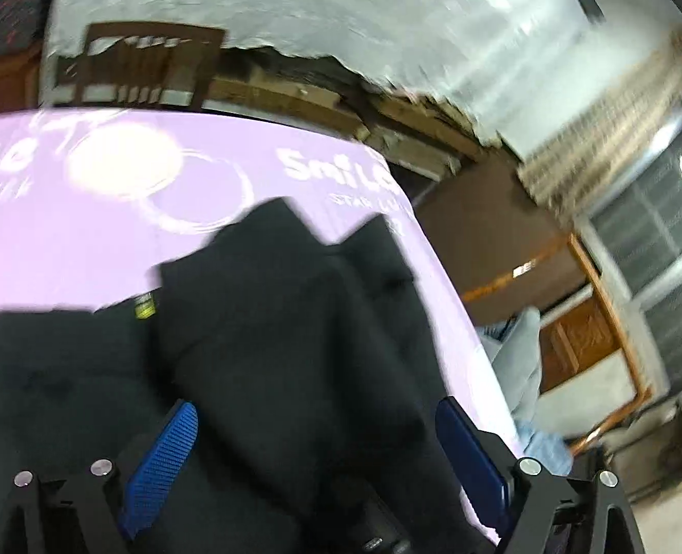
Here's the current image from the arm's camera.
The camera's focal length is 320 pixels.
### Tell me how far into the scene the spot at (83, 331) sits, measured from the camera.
17.1 centimeters

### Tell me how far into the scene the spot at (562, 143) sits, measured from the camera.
110.3 centimeters

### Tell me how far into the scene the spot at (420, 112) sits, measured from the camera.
114.7 centimeters

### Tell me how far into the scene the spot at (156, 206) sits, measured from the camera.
30.1 centimeters

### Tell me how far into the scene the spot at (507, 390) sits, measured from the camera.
57.6 centimeters

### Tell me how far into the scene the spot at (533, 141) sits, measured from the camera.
126.3 centimeters

